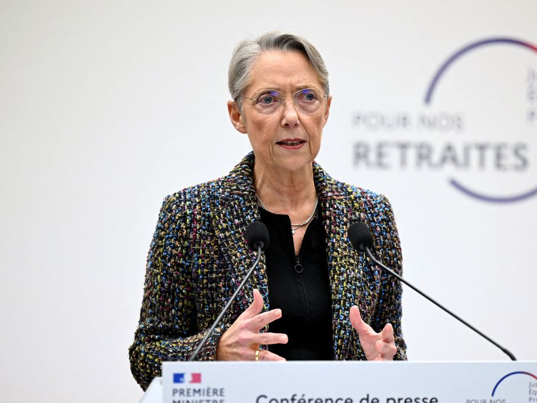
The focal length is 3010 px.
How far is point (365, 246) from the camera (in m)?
4.304
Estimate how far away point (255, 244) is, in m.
4.273
